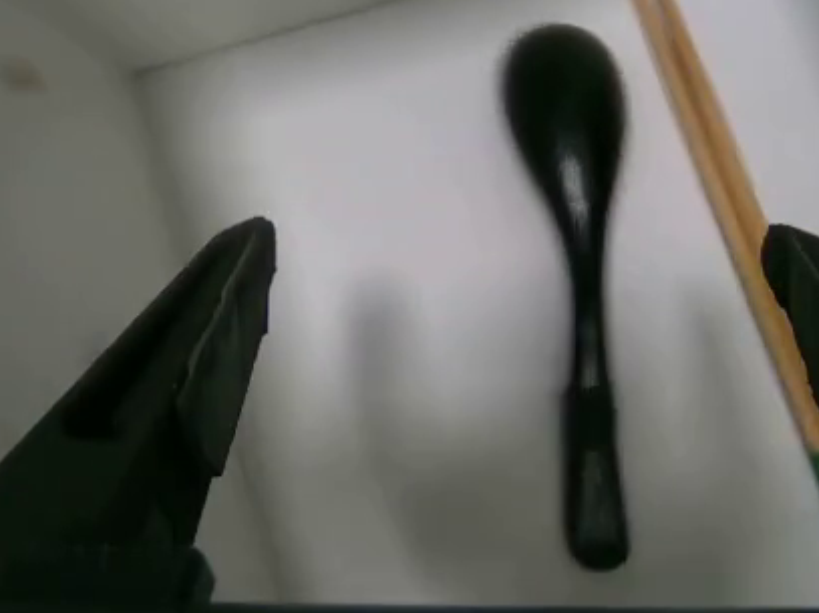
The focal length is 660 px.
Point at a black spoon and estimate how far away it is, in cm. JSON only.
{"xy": [562, 87], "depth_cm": 20.1}
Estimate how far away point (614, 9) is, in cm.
22.3
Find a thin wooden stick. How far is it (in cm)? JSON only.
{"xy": [745, 238], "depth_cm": 21.0}
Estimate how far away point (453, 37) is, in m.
0.217
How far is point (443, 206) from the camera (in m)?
0.210
